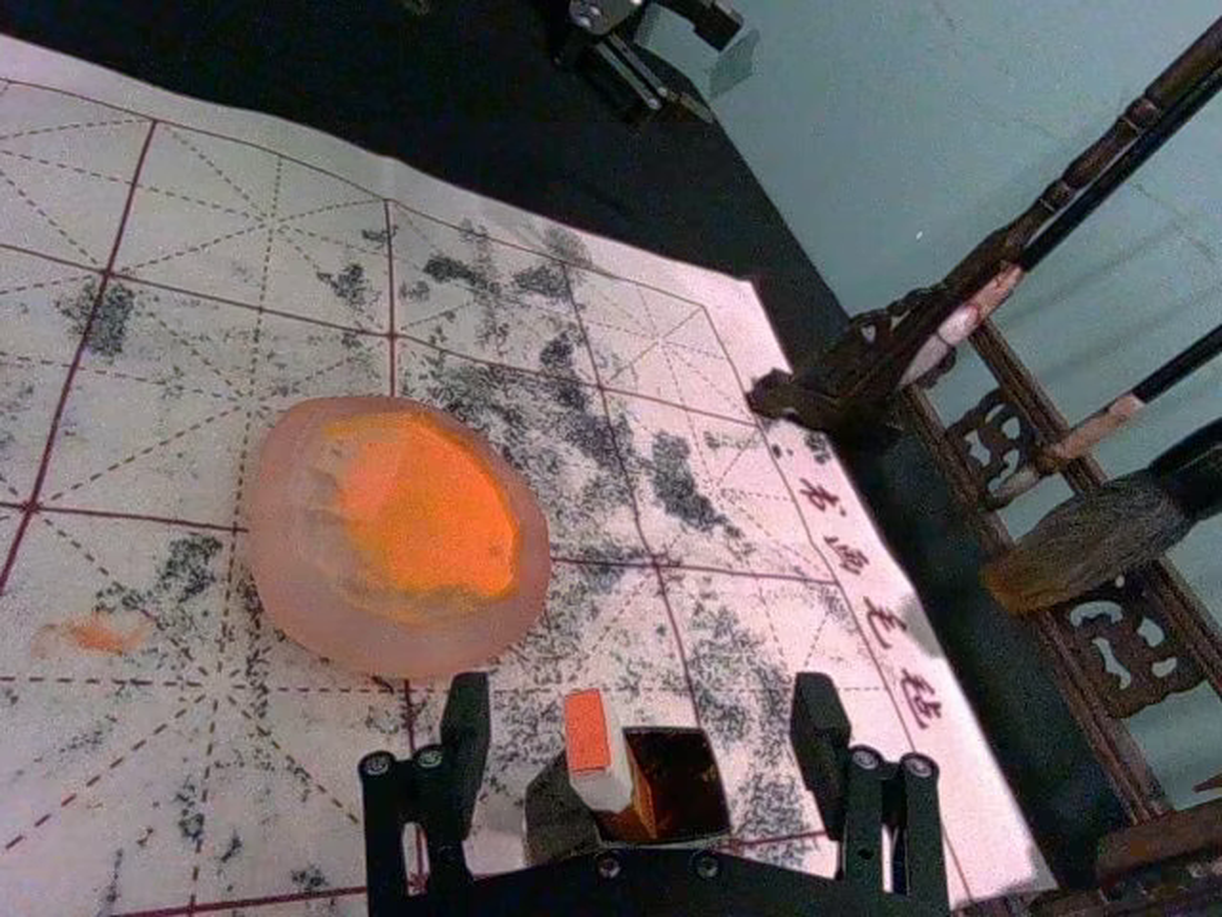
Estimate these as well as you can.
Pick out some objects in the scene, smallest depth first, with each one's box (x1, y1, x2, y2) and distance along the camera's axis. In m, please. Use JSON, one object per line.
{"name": "calligraphy brush", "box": [981, 418, 1222, 611], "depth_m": 0.261}
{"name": "white calligraphy felt mat", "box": [0, 38, 1048, 917], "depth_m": 0.272}
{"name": "dark wooden brush stand", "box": [748, 19, 1222, 915], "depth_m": 0.273}
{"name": "calligraphy brush", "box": [985, 325, 1222, 510], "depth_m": 0.282}

